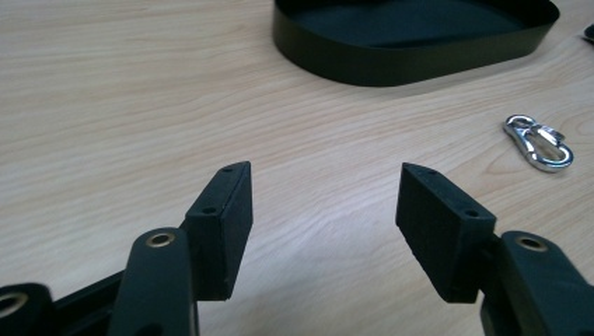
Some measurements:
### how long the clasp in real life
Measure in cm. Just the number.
4.7

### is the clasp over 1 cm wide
yes

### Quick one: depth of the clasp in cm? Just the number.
19.7

